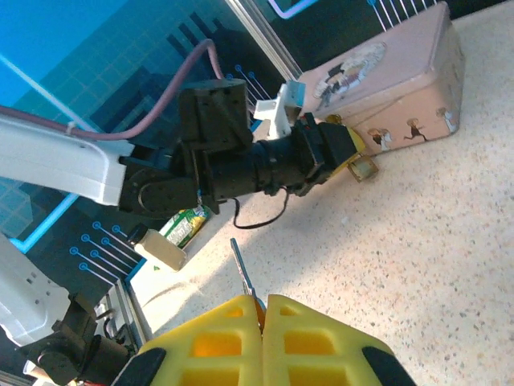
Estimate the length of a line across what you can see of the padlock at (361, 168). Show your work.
Physical size ≈ 3.0 cm
Edges: (353, 175), (372, 161)
Size in the image = √((372 - 353)² + (175 - 161)²) = 24 px
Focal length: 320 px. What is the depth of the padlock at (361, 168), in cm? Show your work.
Distance from the camera = focal length × physical size / size in the image = 320 × 3.0 / 24 = 40.0 cm
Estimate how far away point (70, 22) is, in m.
0.662
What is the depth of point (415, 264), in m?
0.286
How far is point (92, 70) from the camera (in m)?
0.693
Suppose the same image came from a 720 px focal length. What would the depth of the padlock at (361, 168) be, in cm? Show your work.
Distance from the camera = focal length × physical size / size in the image = 720 × 3.0 / 24 = 90.0 cm
